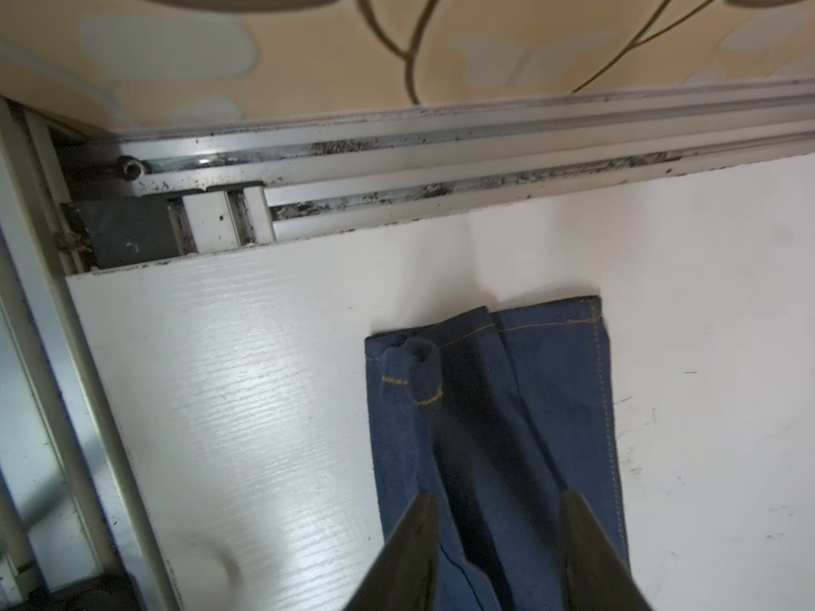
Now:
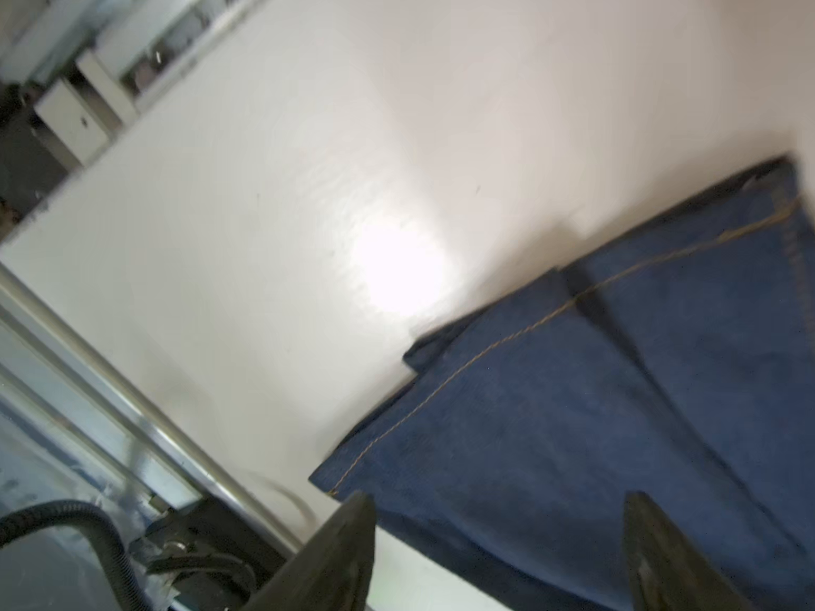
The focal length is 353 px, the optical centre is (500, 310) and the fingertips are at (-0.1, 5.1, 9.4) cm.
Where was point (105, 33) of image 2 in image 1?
[277, 183]
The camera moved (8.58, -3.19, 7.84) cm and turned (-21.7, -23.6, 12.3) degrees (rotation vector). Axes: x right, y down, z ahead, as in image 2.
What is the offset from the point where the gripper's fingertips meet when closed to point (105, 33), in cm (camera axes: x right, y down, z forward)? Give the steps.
In image 1: (277, 183)
Lens distortion: small
With the camera's turn undone = (277, 183) rotated by (21.7, 23.6, -12.3) degrees = (389, 83)
Shift in x = 389 - 105 = 284 px
Pixels from centre = 389 - 500 = -111 px
Depth = (focal length · move right - pixels from centre · move ahead) / shift = (353 · 8.58 - (-111) · 7.84) / 284 = (3028.74 - (-870.24)) / 284 = 3898.98 / 284 = 13.7 cm
Right of the camera ≈ -15.4 cm
Down from the camera ≈ -10.1 cm
Offset = (right, down, depth) - fingertips = (-15.4, -10.1, 13.7) - (-0.1, 5.1, 9.4) = (-15.3, -15.2, 4.3) cm
Between the fingers? no
